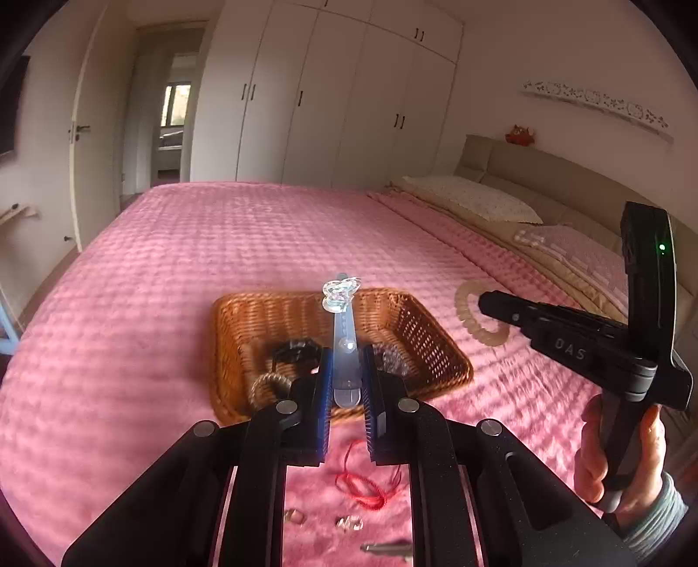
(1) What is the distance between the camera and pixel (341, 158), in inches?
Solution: 77.6 in.
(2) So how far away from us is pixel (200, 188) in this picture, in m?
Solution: 0.960 m.
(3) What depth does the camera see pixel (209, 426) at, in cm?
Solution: 6.9 cm.
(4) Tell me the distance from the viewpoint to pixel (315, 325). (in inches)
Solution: 14.5 in.
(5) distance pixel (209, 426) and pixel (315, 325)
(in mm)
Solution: 300 mm.
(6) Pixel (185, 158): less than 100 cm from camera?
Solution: No.
